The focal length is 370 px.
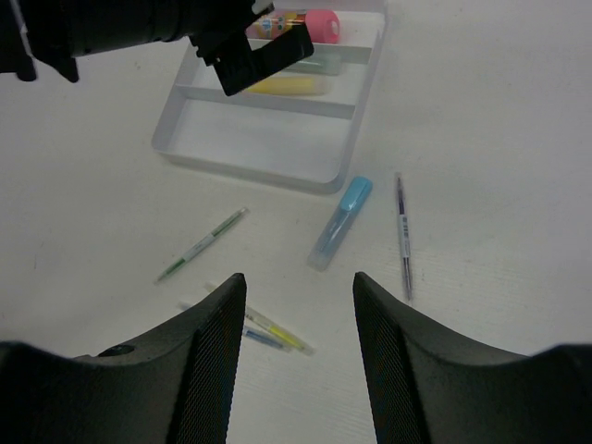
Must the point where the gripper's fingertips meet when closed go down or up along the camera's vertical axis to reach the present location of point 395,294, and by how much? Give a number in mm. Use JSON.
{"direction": "down", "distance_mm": 54}

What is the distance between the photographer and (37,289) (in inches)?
20.35

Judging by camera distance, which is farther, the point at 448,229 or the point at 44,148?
the point at 44,148

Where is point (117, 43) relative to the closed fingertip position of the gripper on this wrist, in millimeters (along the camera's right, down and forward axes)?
(-111, -130, 69)

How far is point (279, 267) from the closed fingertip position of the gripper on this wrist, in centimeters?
28.5

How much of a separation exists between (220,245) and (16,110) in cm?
48.6

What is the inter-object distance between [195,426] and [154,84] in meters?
0.583

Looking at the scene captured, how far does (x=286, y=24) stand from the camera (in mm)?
469

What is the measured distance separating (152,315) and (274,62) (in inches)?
13.51

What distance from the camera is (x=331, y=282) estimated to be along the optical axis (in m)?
0.412

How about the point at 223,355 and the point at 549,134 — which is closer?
the point at 223,355

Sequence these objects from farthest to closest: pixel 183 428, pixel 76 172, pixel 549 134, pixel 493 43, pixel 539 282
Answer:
1. pixel 76 172
2. pixel 493 43
3. pixel 549 134
4. pixel 539 282
5. pixel 183 428

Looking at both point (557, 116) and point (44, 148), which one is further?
point (44, 148)

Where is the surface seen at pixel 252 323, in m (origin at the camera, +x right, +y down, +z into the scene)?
(-0.059, 0.111, 0.423)

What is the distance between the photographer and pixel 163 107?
1.772 ft

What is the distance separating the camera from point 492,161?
0.400 metres

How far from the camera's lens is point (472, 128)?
0.414 metres

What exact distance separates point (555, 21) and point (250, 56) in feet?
1.237

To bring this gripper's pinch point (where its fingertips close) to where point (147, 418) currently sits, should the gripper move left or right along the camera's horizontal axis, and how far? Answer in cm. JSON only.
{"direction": "left", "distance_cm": 2.4}

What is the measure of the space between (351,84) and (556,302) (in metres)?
0.338

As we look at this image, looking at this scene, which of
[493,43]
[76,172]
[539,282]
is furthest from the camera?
[76,172]

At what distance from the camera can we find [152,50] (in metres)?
0.576

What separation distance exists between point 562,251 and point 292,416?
1.070 ft

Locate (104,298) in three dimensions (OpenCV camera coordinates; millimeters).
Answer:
(-266, 95, 484)

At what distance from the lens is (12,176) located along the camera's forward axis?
587mm

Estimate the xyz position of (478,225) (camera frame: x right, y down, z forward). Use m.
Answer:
(0.187, -0.003, 0.387)

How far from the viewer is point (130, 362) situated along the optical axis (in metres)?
0.061
